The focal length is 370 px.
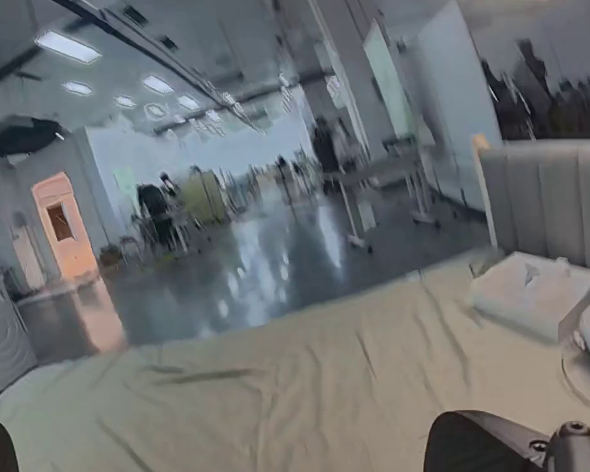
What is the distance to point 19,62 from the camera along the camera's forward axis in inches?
151.98

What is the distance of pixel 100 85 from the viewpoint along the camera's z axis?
6.74 meters

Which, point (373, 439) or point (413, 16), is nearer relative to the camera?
point (373, 439)

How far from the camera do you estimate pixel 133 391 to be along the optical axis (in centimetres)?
92.5

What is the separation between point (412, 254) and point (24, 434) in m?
2.84

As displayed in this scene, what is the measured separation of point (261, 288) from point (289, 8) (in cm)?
634.7

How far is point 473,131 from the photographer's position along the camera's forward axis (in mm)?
2933

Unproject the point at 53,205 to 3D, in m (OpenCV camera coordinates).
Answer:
(-5.115, -0.694, 6.638)

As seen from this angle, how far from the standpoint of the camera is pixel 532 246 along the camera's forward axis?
98.9cm

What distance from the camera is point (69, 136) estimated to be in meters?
6.46

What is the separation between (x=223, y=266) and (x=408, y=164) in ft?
8.16

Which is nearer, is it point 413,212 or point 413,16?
point 413,212

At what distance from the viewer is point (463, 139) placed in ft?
10.61

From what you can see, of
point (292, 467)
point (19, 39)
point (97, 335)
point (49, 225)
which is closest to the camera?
point (292, 467)

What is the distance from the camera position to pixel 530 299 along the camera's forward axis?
0.74m

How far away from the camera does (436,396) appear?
64.9 cm

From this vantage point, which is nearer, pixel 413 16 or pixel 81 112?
pixel 413 16

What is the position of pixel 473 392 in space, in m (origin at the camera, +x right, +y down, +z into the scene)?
(0.354, 0.289, 0.622)

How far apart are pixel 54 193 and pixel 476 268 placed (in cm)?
792.6

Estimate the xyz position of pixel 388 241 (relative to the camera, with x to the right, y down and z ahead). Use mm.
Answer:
(911, 52, 3511)

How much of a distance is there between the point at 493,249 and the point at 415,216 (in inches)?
108.60

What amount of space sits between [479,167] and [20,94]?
8358 millimetres

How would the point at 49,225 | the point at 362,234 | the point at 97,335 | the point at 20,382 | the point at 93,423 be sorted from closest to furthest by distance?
1. the point at 93,423
2. the point at 20,382
3. the point at 97,335
4. the point at 362,234
5. the point at 49,225
